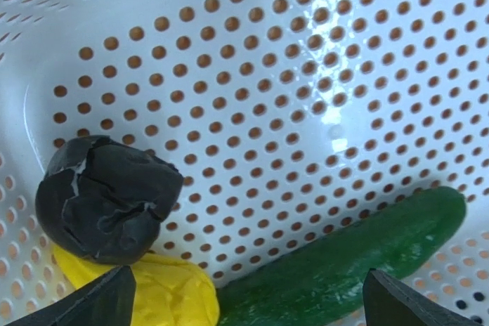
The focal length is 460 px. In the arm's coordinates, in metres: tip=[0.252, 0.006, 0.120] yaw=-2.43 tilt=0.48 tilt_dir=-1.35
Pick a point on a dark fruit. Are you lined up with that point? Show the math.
Dark fruit: at (107, 198)
Going straight down, the gripper lands at: (204, 173)
Error right in the picture ≈ -0.046 m
Error up in the picture ≈ 0.012 m (measured in the arm's xy plane; from this camera angle, the point appears below the landing spot)
Picture right, in the arm's axes = (cos(yaw), sin(yaw)) = (cos(-2.43), sin(-2.43)) = (-0.757, -0.653)
Picture up, in the arm's axes = (-sin(yaw), cos(yaw)) = (0.653, -0.757)
Move = error right * picture right + error up * picture up = -0.046 * (-0.757, -0.653) + 0.012 * (0.653, -0.757) = (0.043, 0.021) m
New position = tip + move = (0.252, 0.006) + (0.043, 0.021) = (0.295, 0.027) m
Distance to move = sqrt(0.043^2 + 0.021^2) = 0.048 m
Lined up (within 0.02 m)? 0.048 >= 0.02, so no
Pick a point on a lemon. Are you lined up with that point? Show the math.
Lemon: at (163, 314)
Going straight down, the gripper lands at: (204, 173)
Error right in the picture ≈ -0.028 m
Error up in the picture ≈ -0.048 m
Picture right, in the arm's axes = (cos(yaw), sin(yaw)) = (cos(-2.43), sin(-2.43)) = (-0.757, -0.653)
Picture up, in the arm's axes = (-sin(yaw), cos(yaw)) = (0.653, -0.757)
Move = error right * picture right + error up * picture up = -0.028 * (-0.757, -0.653) + (-0.048) * (0.653, -0.757) = (-0.010, 0.055) m
New position = tip + move = (0.252, 0.006) + (-0.010, 0.055) = (0.242, 0.061) m
Distance to move = sqrt((-0.010)^2 + 0.055^2) = 0.056 m
Lined up (within 0.02 m)? 0.056 >= 0.02, so no
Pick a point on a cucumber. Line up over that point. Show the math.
Cucumber: at (336, 265)
Going straight down, the gripper lands at: (204, 173)
Error right in the picture ≈ 0.065 m
Error up in the picture ≈ -0.047 m
Picture right, in the arm's axes = (cos(yaw), sin(yaw)) = (cos(-2.43), sin(-2.43)) = (-0.757, -0.653)
Picture up, in the arm's axes = (-sin(yaw), cos(yaw)) = (0.653, -0.757)
Move = error right * picture right + error up * picture up = 0.065 * (-0.757, -0.653) + (-0.047) * (0.653, -0.757) = (-0.080, -0.007) m
New position = tip + move = (0.252, 0.006) + (-0.080, -0.007) = (0.172, -0.001) m
Distance to move = sqrt((-0.080)^2 + (-0.007)^2) = 0.080 m
Lined up to begin with (within 0.02 m)? 0.080 >= 0.02, so no
